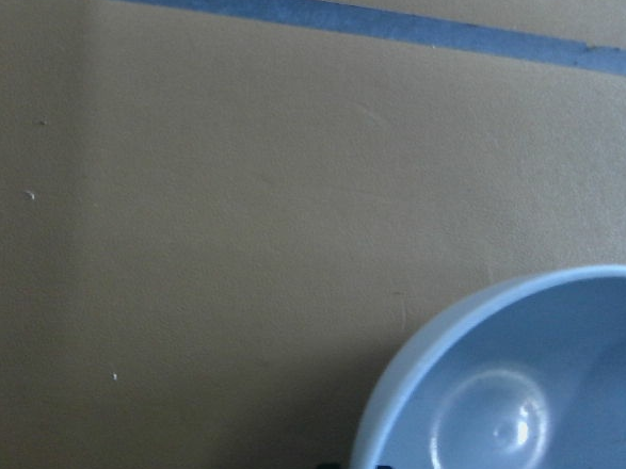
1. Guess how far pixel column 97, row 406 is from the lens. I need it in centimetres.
16.2 centimetres
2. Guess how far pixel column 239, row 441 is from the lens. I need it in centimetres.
16.9 centimetres
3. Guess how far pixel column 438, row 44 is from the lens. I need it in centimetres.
17.3 centimetres
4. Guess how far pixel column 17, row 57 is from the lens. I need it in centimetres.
15.5 centimetres
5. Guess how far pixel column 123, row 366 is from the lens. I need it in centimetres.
16.3 centimetres
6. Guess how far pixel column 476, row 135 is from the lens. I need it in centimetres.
17.6 centimetres
